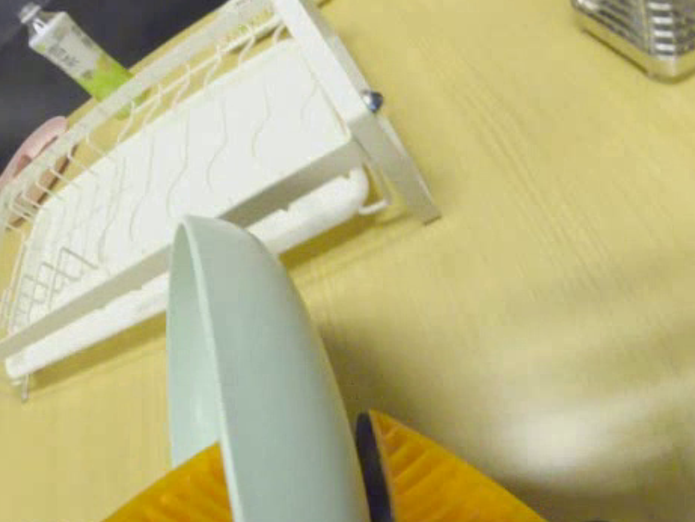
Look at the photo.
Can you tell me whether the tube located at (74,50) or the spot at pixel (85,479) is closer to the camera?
The spot at pixel (85,479).
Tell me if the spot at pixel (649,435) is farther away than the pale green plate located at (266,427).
Yes.
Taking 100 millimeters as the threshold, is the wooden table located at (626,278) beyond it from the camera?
Yes.
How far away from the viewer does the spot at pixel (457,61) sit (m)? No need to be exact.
~0.32 meters.
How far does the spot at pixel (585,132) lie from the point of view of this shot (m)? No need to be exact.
~0.23 meters.
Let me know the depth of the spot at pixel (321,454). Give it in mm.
~95 millimeters.
